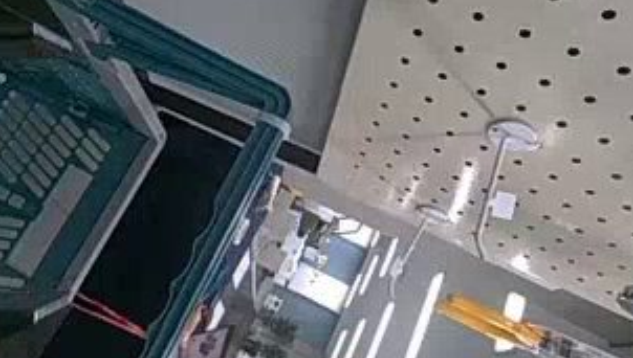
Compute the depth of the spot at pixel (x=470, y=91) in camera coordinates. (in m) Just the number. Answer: 0.337
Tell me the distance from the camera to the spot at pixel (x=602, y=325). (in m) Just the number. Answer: 2.800
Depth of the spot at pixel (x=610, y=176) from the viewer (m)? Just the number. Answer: 0.354
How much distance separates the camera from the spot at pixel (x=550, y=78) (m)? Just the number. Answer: 0.301
